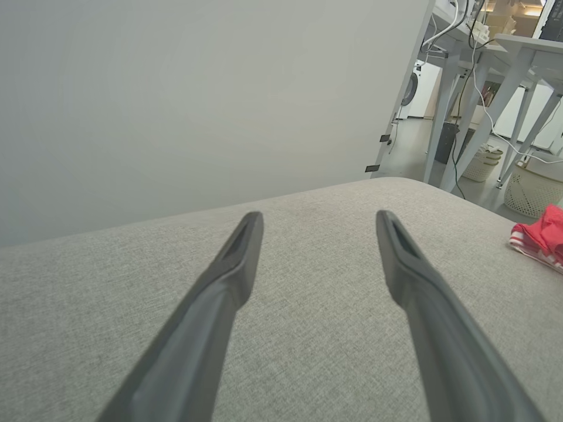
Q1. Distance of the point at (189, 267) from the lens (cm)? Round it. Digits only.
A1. 23

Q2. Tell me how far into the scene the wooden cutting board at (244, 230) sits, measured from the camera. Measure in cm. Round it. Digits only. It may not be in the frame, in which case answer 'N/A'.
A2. N/A

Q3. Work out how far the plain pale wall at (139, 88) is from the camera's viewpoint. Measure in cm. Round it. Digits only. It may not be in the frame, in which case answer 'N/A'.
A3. 41

